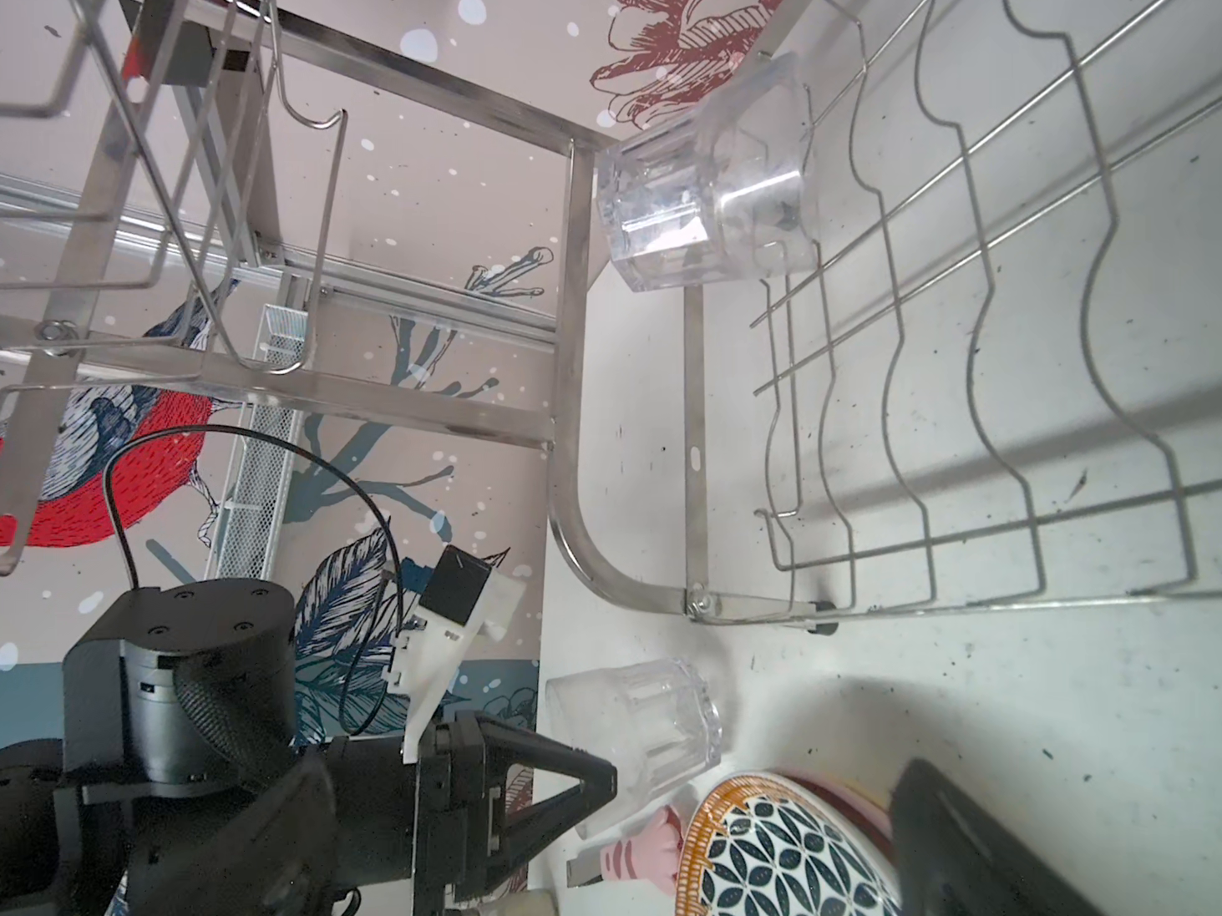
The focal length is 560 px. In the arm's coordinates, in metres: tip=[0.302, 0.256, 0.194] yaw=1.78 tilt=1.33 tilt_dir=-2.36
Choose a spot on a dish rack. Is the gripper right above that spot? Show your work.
Dish rack: at (1077, 396)
Spot straight below the gripper: (1179, 781)
Gap right in the picture ~ 0.019 m, after correcting for the viewing angle (in raw pixels, the point is left of the landing spot)
Gap up in the picture ~ 0.112 m
Picture right, in the arm's axes = (cos(yaw), sin(yaw)) = (cos(1.78), sin(1.78)) = (-0.208, 0.978)
Picture up, in the arm's axes = (-sin(yaw), cos(yaw)) = (-0.978, -0.208)
Move = gap right * picture right + gap up * picture up = 0.019 * (-0.208, 0.978) + 0.112 * (-0.978, -0.208) = (-0.113, -0.005) m
Target = tip + move = (0.302, 0.256) + (-0.113, -0.005) = (0.189, 0.251) m
Length of the move = sqrt((-0.113)**2 + (-0.005)**2) = 0.113 m
Lined up (within 0.02 m)? 0.113 >= 0.02, so no
